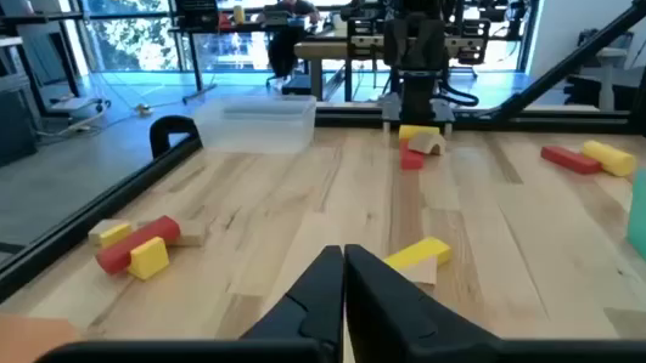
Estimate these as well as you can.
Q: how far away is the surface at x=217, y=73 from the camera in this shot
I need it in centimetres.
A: 506.2 cm.
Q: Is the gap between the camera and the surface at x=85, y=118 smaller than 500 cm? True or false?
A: True.
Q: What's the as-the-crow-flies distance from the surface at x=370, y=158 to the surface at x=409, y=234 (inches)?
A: 8.5 in.
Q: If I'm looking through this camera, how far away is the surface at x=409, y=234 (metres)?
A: 0.413 m.
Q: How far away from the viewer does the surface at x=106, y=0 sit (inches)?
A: 176.6 in.
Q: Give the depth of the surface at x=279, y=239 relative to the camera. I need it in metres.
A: 0.409 m.
